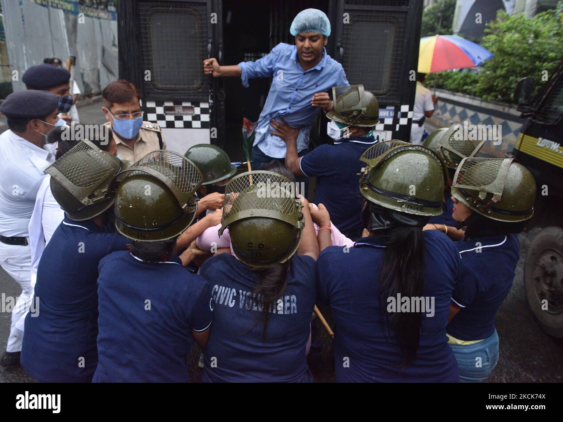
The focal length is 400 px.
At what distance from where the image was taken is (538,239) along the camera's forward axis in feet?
11.3

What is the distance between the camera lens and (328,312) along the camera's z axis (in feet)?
11.9

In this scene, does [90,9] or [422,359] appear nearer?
[422,359]

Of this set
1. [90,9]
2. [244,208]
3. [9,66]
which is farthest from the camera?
[90,9]

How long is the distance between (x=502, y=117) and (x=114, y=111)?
26.5 ft

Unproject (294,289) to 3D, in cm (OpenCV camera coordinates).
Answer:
(6, 35, 177)

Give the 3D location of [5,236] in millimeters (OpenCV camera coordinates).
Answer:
(-1905, 174, 2761)

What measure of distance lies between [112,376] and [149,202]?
0.75m

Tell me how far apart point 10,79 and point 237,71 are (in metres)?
9.67

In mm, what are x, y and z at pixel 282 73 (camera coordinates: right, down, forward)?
(10, -1208, 3524)

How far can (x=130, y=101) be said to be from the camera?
3.12 meters

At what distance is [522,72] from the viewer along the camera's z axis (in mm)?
7506

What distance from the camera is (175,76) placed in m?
3.92

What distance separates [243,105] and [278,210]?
6209 mm

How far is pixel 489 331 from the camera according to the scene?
214cm

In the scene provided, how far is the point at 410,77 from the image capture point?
403cm

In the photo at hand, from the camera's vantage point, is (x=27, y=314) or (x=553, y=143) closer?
(x=27, y=314)

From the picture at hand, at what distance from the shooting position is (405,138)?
427cm

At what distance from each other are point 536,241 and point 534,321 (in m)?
0.78

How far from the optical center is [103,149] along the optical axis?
8.27 ft

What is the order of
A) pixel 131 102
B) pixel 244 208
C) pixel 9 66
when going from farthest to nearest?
pixel 9 66 > pixel 131 102 > pixel 244 208

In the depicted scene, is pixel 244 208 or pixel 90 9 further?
pixel 90 9

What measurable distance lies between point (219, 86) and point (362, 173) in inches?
102
